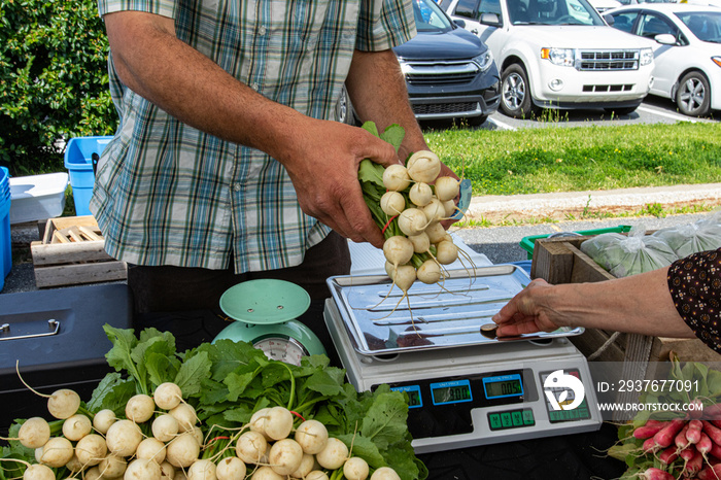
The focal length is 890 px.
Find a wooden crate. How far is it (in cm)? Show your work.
Pixel: (73, 254)
Opposite edges: (30, 246), (125, 264)
Apparent size = sqrt((125 - 30)^2 + (264 - 246)^2) = 97 px
Physical size ≈ 28.2 cm
Distance from the camera = focal length * physical size / apparent size = 890 * 28.2 / 97 = 258.7 cm
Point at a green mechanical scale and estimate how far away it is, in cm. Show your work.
Pixel: (270, 318)
Opposite edges: (225, 292), (324, 352)
Apparent size = sqrt((324 - 225)^2 + (352 - 292)^2) = 116 px
Physical size ≈ 16.8 cm
Distance from the camera = focal length * physical size / apparent size = 890 * 16.8 / 116 = 128.9 cm
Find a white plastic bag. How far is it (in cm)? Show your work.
Pixel: (629, 252)
Opposite edges: (581, 249), (678, 256)
Apparent size = sqrt((678 - 581)^2 + (256 - 249)^2) = 97 px
Physical size ≈ 17.0 cm
Distance from the camera = focal length * physical size / apparent size = 890 * 17.0 / 97 = 156.0 cm
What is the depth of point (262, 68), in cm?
146.2
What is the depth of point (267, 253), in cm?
158.3
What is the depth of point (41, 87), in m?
3.189
